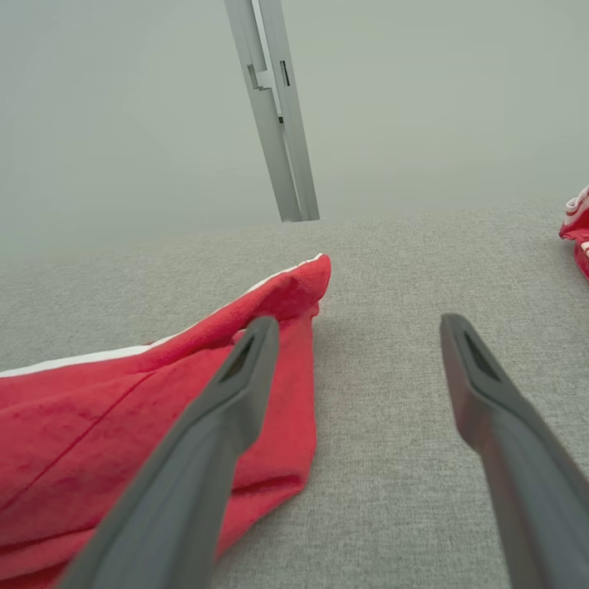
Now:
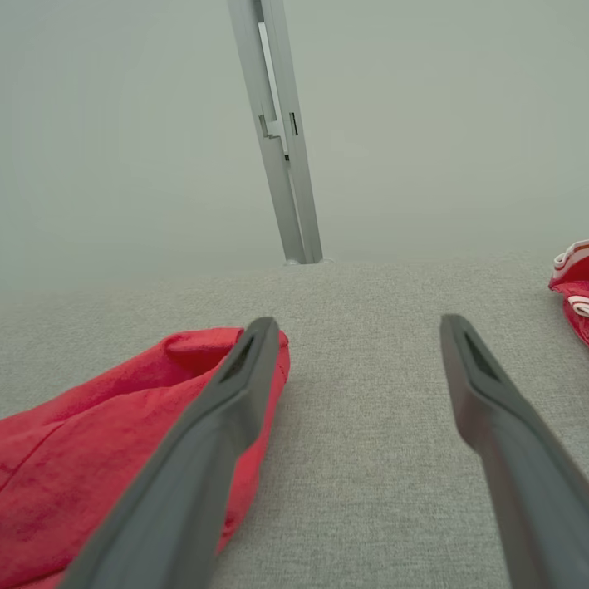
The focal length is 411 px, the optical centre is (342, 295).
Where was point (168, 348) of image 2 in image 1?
moved
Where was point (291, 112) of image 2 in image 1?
[281, 61]
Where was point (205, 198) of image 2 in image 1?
[195, 157]
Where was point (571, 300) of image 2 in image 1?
[585, 246]
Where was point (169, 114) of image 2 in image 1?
[152, 66]
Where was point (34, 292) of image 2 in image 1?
[19, 257]
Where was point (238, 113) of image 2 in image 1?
[226, 63]
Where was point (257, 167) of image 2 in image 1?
[249, 122]
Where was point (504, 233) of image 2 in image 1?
[509, 188]
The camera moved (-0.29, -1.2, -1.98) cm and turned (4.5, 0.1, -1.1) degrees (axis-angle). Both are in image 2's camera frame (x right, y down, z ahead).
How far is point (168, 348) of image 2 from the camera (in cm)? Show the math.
In image 1: it moved, so can't triangulate
Depth ≈ 23.5 cm
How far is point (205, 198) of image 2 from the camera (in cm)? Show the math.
In image 1: (195, 157)
Lens distortion: small
With the camera's turn undone = (195, 157) rotated by (-4.5, -0.1, 1.1) degrees = (200, 189)
Disparity in y = 189 - 198 = -9 px, too small to triangulate
Depth ≈ 75.7 cm
